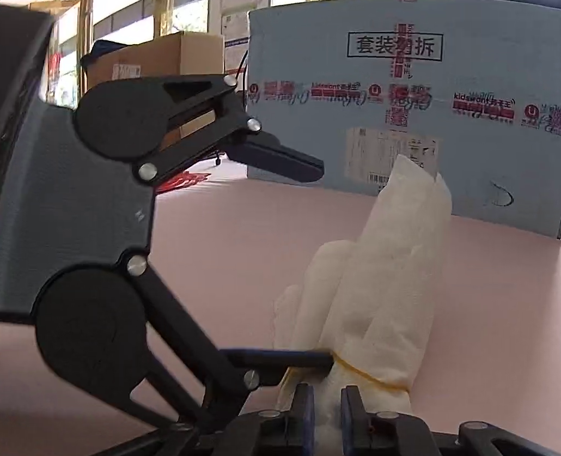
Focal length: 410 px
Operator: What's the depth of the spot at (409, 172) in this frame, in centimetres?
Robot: around 20.9 cm
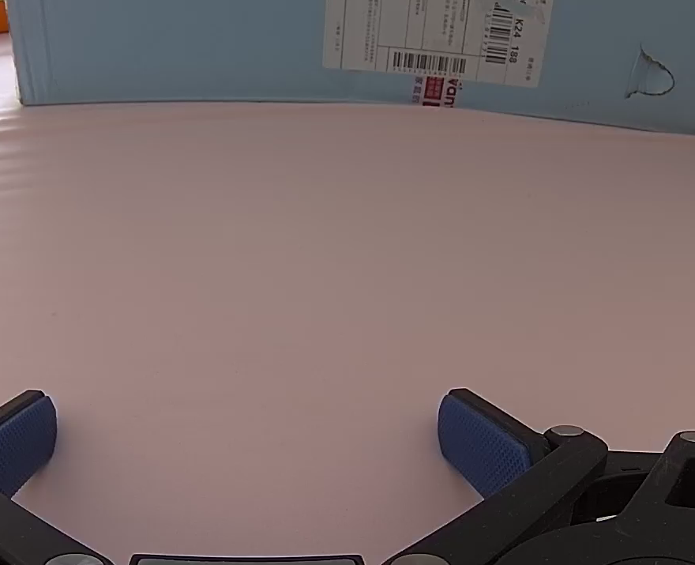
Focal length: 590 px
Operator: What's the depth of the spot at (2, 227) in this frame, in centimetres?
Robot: around 20.7 cm
